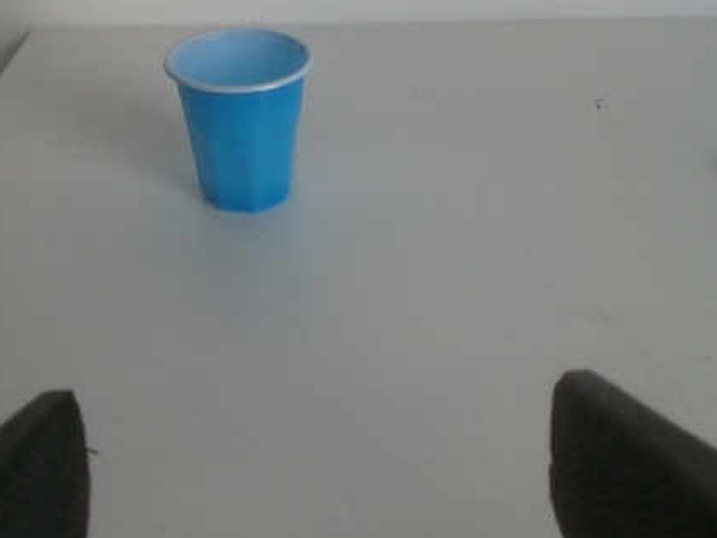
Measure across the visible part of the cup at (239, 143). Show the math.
Physical span ≈ 9.8 cm
Edges: (239, 29), (239, 209)
Apparent span = 209 − 29 = 180 px
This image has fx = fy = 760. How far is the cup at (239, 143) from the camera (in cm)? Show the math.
Depth = focal length × physical span / apparent span = 760 × 9.8 / 180 = 41.4 cm
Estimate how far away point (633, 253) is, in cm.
37.4
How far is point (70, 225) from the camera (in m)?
0.402
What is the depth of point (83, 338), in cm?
33.1
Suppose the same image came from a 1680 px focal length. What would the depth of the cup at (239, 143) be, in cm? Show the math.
Depth = focal length × physical span / apparent span = 1680 × 9.8 / 180 = 91.5 cm
